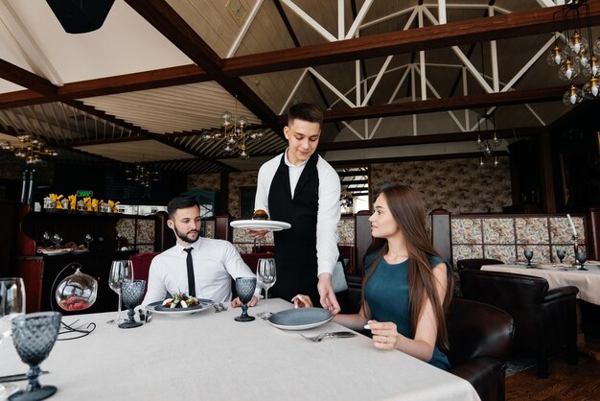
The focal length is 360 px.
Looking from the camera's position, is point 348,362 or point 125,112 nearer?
point 348,362

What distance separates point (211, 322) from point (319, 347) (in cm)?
47

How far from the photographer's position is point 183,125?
759 centimetres

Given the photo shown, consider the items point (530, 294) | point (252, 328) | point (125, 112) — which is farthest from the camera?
point (125, 112)

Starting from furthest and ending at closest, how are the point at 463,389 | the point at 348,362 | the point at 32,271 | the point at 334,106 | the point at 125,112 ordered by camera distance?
the point at 334,106, the point at 125,112, the point at 32,271, the point at 348,362, the point at 463,389

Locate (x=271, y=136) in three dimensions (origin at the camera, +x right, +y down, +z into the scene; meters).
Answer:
(-0.68, -1.53, 8.69)

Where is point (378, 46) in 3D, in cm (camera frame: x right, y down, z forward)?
(93, -183, 432)

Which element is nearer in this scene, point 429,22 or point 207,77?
point 207,77

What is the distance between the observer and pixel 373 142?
8.97 m

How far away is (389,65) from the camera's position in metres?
8.80

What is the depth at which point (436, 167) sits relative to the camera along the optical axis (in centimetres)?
1050

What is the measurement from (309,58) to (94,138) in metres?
6.34

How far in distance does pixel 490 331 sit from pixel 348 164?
9.67m

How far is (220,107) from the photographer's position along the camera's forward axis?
6.68 m

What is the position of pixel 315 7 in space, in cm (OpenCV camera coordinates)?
(25, -310, 582)

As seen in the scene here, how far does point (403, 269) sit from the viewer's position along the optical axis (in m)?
1.37

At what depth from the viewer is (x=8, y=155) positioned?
8.86m

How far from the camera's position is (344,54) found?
4535mm

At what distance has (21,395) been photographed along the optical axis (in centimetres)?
67

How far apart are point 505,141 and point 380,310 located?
10.1 meters

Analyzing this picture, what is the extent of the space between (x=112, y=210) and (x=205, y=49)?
2968 mm

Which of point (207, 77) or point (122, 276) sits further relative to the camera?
point (207, 77)

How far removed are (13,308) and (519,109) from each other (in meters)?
9.37
